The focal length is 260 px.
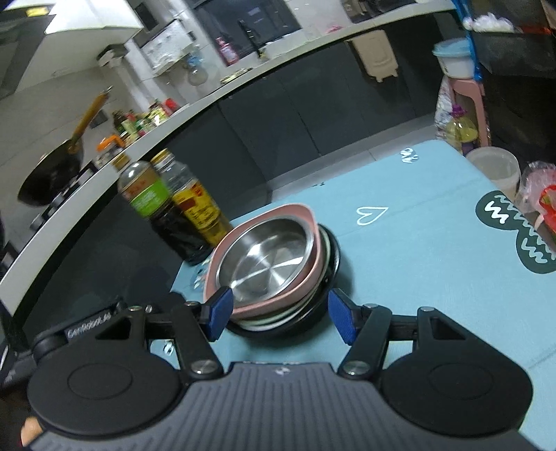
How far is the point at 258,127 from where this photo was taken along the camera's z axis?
1449mm

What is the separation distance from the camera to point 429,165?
363 millimetres

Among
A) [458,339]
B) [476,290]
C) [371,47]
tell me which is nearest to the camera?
[458,339]

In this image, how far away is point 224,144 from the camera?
126.3 cm

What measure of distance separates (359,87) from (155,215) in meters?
1.32

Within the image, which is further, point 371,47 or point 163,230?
point 371,47

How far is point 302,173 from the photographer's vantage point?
163.7 cm

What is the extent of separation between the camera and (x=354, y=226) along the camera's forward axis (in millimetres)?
356

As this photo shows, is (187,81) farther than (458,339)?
Yes

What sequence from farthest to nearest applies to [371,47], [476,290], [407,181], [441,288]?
1. [371,47]
2. [407,181]
3. [441,288]
4. [476,290]

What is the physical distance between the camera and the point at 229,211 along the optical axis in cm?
109.4

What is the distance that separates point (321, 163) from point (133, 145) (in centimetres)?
118.7

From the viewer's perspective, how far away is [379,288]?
0.868 feet

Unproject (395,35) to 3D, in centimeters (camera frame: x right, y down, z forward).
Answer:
(63.6, -107.6, 101.9)

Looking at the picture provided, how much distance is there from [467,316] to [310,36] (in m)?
1.99

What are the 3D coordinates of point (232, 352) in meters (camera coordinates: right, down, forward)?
(-0.059, 0.154, 0.295)

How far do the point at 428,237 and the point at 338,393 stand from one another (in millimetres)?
283

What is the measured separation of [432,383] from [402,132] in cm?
167.1

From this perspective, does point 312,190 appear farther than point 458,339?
Yes

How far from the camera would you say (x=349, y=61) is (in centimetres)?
116.4

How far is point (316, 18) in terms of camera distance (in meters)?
1.41

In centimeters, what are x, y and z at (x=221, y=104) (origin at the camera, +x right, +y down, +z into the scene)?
(-33.9, -73.4, 135.6)

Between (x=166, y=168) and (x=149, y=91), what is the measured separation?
1511mm
